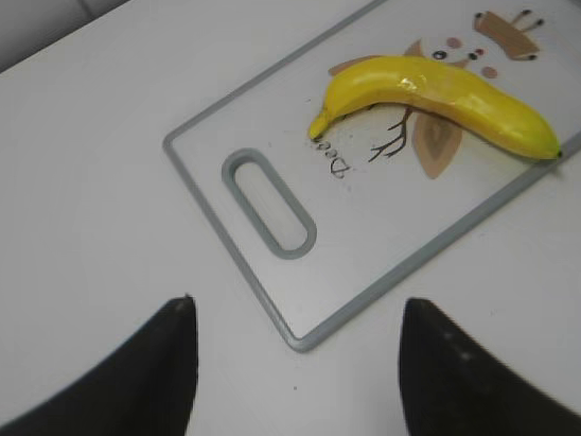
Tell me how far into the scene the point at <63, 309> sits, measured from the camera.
In this image, the depth of the point at <63, 309> is roughly 16.5 inches.
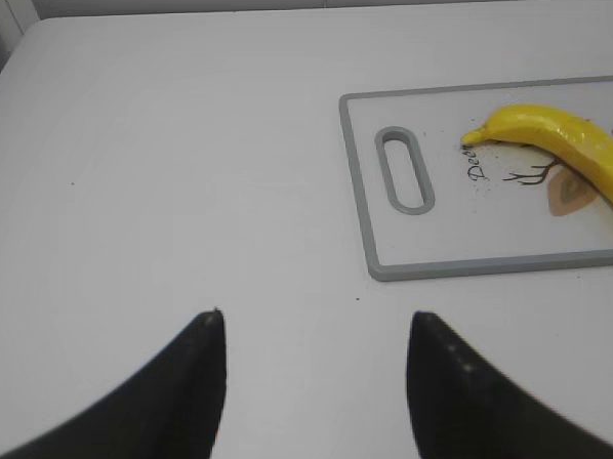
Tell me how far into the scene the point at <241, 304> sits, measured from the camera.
In this image, the depth of the point at <241, 304> is roughly 15.0 inches.
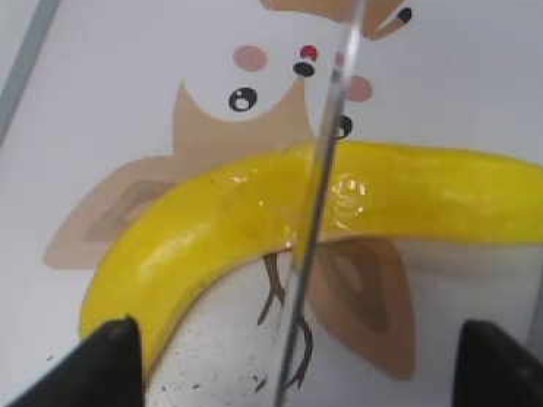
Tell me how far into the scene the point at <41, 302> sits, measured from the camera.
In this image, the depth of the point at <41, 302> is roughly 10.4 inches.
